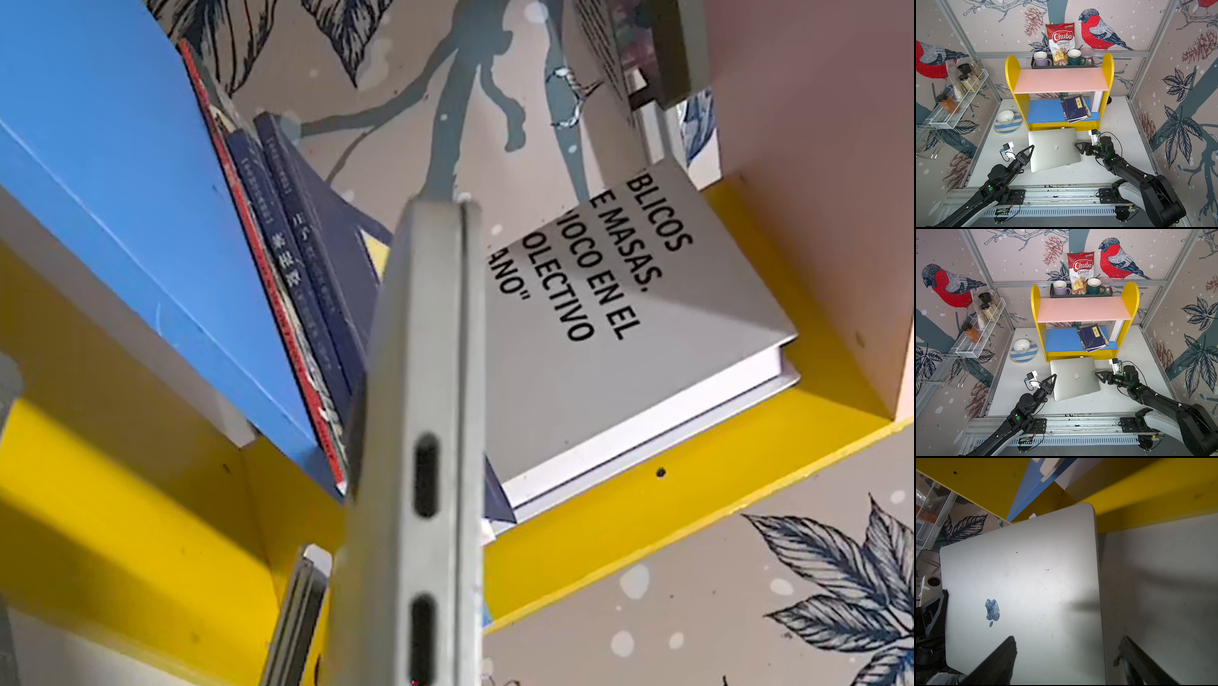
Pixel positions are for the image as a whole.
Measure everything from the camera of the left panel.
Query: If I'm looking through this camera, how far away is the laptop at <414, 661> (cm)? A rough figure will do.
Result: Depth: 7 cm.
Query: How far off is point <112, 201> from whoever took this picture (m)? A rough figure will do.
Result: It's 0.25 m away.
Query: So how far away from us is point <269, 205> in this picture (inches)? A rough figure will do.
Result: I'd estimate 16 in.
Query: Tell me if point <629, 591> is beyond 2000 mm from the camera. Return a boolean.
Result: False
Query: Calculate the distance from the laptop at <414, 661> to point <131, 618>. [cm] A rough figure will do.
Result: 37 cm
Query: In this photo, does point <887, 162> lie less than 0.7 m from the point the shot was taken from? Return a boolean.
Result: True
